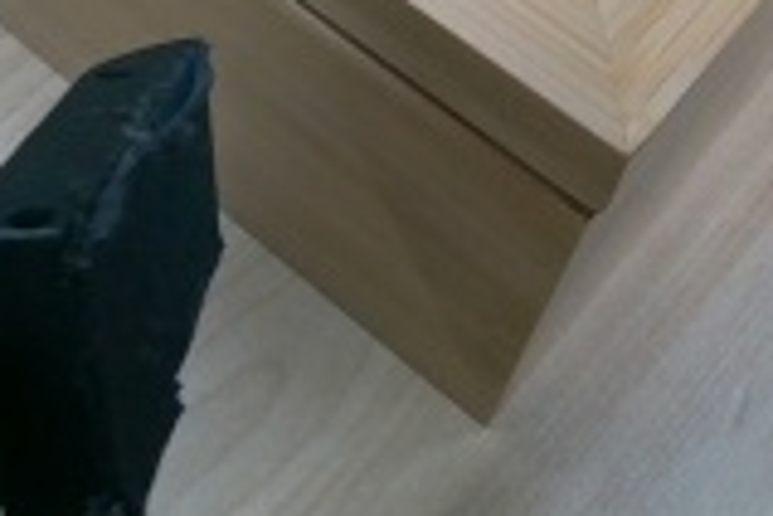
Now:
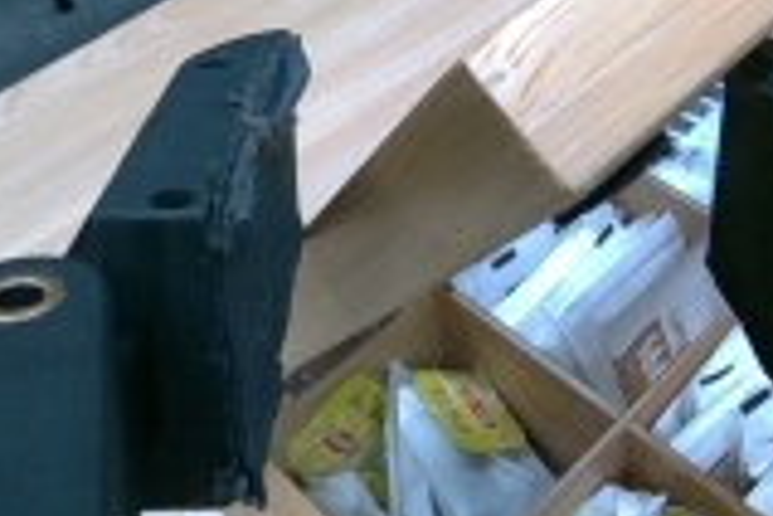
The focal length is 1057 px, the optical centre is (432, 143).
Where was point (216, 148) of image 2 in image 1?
on the gripper
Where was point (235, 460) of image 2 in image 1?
on the gripper
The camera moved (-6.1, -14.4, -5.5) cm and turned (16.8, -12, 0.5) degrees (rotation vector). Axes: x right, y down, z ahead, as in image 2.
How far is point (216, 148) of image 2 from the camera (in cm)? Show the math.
Match in image 1: it moves with the camera, so can't triangulate
Depth by eye ≈ 8.7 cm
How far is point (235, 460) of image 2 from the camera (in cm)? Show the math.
Match in image 1: it moves with the camera, so can't triangulate
Depth by eye ≈ 8.5 cm
